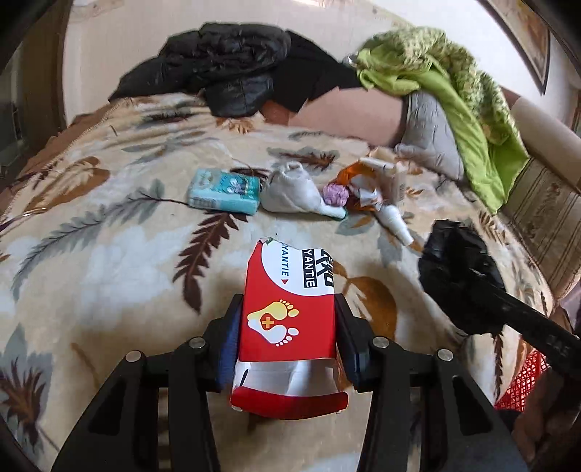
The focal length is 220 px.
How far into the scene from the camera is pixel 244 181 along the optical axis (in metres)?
0.245

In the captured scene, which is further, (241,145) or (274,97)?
(274,97)

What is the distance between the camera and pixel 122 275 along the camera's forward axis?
5.60 inches

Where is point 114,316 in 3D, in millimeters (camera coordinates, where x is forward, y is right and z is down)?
(118, -126, 53)

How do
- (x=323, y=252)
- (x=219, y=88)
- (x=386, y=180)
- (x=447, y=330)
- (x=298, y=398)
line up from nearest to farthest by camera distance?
1. (x=298, y=398)
2. (x=323, y=252)
3. (x=447, y=330)
4. (x=386, y=180)
5. (x=219, y=88)

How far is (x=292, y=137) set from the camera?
0.462 metres

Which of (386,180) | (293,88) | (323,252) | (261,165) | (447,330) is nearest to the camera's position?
(323,252)

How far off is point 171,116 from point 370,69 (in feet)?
2.063

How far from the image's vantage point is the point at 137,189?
20.4 centimetres

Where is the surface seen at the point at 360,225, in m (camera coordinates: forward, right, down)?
(0.272, 0.090, -0.021)

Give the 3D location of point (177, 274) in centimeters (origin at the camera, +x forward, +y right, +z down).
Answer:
(16.1, -8.9, 2.6)

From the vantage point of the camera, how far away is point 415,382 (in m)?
0.062

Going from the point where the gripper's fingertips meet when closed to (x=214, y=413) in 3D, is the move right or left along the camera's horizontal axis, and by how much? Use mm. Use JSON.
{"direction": "left", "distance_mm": 44}

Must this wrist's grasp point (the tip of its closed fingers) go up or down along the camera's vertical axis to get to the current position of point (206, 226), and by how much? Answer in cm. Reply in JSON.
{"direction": "up", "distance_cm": 5.1}

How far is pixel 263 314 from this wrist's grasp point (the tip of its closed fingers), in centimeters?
3.4

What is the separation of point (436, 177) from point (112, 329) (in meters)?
0.756

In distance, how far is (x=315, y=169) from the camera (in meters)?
0.355

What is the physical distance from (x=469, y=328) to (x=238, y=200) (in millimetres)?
250

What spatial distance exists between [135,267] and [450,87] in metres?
0.973

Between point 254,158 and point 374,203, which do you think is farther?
point 254,158

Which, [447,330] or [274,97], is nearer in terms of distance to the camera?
[447,330]

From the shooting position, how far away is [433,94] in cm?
53.2

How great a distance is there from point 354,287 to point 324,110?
0.557 m

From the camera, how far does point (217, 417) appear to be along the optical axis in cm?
9.7

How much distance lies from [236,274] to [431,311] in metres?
0.196

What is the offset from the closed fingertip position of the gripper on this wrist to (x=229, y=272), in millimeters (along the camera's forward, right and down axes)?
(46, -49, -10)

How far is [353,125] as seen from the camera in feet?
1.965
